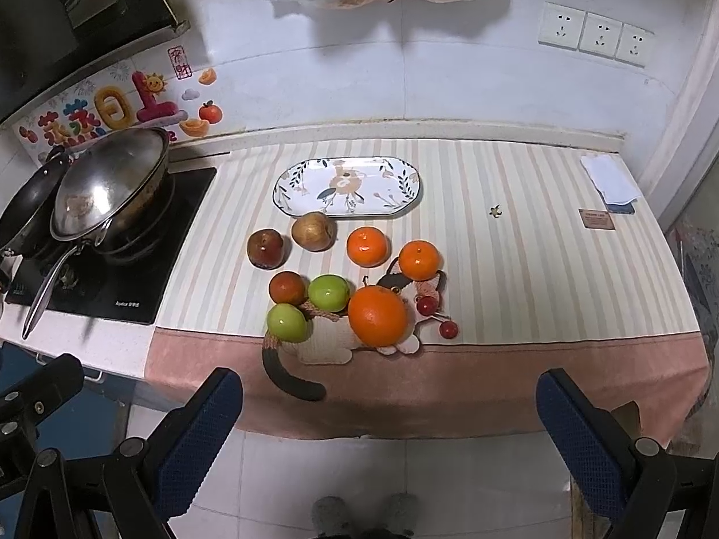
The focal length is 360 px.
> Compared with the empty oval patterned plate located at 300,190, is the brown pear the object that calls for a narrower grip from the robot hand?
Yes.
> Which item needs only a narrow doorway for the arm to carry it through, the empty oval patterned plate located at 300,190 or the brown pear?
The brown pear.
